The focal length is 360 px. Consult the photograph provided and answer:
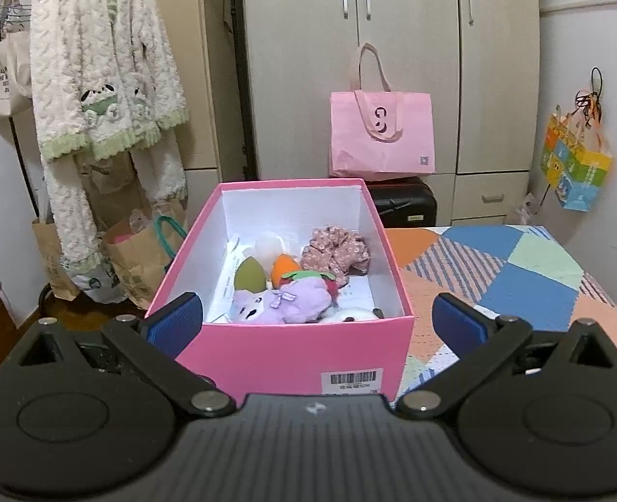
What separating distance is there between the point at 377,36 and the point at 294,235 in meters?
0.79

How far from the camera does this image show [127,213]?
4.319ft

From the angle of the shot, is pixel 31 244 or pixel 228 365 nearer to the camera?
pixel 228 365

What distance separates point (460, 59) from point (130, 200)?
1.32m

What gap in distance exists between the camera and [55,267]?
1.16 m

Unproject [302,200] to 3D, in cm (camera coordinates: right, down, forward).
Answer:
(-0.8, -6.9, 49.3)

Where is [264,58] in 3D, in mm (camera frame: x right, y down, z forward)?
(-137, -581, 978)

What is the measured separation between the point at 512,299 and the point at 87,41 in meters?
1.04

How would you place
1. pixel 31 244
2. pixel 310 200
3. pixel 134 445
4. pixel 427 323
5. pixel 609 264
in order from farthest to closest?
1. pixel 31 244
2. pixel 609 264
3. pixel 310 200
4. pixel 427 323
5. pixel 134 445

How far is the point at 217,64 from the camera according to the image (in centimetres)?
113.5

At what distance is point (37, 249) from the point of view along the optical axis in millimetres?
1197

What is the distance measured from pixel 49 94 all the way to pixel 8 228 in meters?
0.76

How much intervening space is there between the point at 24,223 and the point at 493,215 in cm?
187.3

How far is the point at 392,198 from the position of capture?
1.00 m

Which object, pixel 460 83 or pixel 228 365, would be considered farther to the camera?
pixel 460 83

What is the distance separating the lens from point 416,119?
98.2 cm

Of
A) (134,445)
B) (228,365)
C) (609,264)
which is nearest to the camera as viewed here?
(134,445)

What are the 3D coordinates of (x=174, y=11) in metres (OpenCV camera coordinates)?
(-0.466, -0.798, 0.963)

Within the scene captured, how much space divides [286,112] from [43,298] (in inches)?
49.18

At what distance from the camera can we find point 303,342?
0.25 metres

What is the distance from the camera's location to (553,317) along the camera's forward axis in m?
0.36

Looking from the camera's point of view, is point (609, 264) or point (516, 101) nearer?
point (609, 264)

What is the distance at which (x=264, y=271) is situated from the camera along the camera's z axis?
0.44 meters
